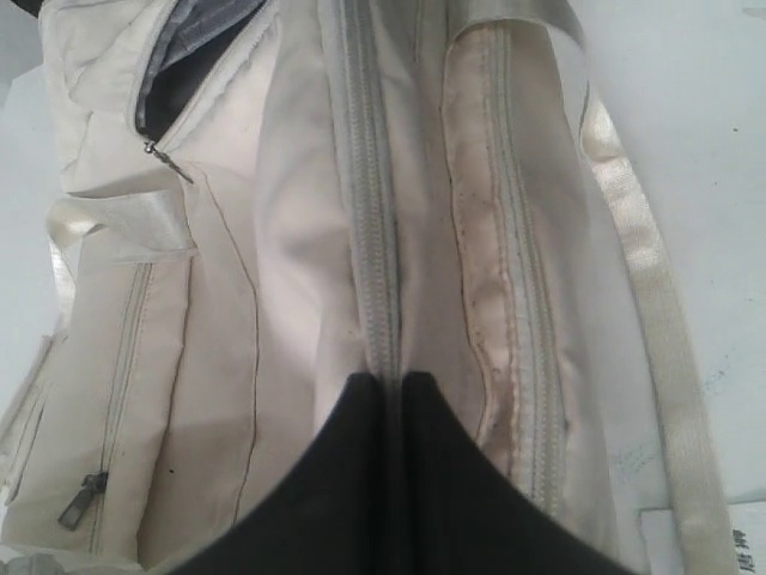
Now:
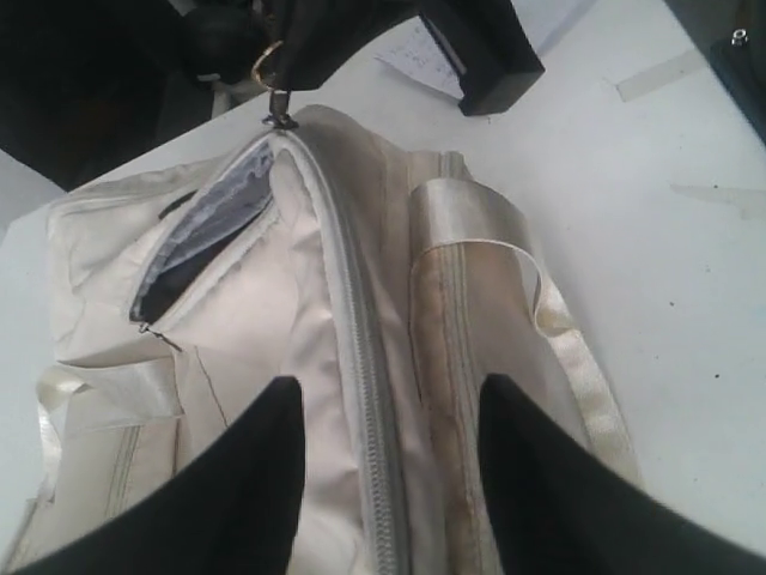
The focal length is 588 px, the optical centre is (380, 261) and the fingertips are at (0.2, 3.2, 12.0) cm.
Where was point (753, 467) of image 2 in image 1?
out of view
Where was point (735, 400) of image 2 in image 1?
out of view
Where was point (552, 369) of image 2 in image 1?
[595, 203]
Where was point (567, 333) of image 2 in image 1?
[615, 162]
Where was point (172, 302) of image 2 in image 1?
[178, 113]
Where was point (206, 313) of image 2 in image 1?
[215, 126]
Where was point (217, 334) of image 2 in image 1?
[227, 151]
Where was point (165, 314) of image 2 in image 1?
[171, 128]
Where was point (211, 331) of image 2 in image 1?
[221, 147]
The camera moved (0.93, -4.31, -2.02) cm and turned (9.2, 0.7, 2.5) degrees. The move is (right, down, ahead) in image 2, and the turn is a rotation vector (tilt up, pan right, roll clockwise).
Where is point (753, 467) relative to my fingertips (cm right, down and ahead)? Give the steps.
Same point in image 1: out of view, so can't triangulate
Depth ≈ 24.8 cm
Right of the camera ≈ 15.5 cm
Down from the camera ≈ 8.6 cm
Offset = (right, down, depth) - fingertips = (15.5, 8.6, 24.8) - (0.2, 3.2, 12.0) = (15.3, 5.4, 12.8) cm
If I closed now, would that point be between the fingertips? no
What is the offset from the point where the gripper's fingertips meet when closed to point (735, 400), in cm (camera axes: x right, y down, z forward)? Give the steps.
Same point in image 1: out of view, so can't triangulate
Depth ≈ 26.4 cm
Right of the camera ≈ 15.7 cm
Down from the camera ≈ 6.2 cm
Offset = (right, down, depth) - fingertips = (15.7, 6.2, 26.4) - (0.2, 3.2, 12.0) = (15.5, 3.0, 14.4) cm
If I closed now, would that point be between the fingertips? no
